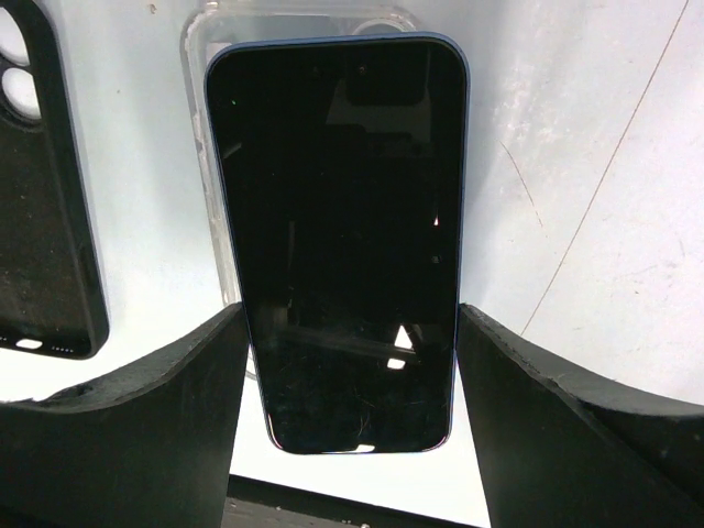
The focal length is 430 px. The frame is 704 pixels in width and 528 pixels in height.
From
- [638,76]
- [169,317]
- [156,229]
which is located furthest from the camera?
[169,317]

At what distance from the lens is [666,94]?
0.442 ft

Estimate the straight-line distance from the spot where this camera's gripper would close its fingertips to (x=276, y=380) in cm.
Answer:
3.7

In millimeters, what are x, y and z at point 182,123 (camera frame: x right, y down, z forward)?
(-60, -48, 152)

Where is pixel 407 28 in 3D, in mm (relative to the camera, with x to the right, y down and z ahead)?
(17, -71, 132)

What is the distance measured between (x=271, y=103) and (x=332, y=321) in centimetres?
7.0

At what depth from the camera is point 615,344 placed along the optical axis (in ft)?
0.60

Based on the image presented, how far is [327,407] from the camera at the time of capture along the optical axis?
0.514ft

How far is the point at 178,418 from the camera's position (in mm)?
87

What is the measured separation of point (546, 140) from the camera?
5.69 inches

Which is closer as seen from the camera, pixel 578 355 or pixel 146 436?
pixel 146 436

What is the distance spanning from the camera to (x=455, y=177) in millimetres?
126

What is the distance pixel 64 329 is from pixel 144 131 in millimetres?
105

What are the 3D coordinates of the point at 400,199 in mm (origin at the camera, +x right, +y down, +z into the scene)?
(14, -18, 129)

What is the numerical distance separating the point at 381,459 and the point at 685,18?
0.23 metres

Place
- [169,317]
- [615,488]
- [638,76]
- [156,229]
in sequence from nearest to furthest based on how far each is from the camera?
[615,488]
[638,76]
[156,229]
[169,317]

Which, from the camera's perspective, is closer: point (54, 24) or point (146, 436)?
point (146, 436)

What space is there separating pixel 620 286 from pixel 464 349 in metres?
0.08

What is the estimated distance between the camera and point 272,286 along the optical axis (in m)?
0.14

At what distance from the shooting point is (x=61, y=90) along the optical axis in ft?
0.48

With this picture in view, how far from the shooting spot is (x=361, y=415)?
15.7cm

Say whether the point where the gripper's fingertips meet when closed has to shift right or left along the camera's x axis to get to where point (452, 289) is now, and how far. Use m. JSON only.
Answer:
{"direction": "right", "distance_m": 0.033}

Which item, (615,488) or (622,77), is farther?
(622,77)

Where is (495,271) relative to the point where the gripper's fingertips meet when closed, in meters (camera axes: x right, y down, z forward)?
(0.058, -0.012, 0.021)

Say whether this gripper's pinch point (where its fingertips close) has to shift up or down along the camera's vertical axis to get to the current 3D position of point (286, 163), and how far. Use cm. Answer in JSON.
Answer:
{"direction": "up", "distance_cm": 4.5}

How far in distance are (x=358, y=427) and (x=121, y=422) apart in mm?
107

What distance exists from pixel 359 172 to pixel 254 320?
61mm
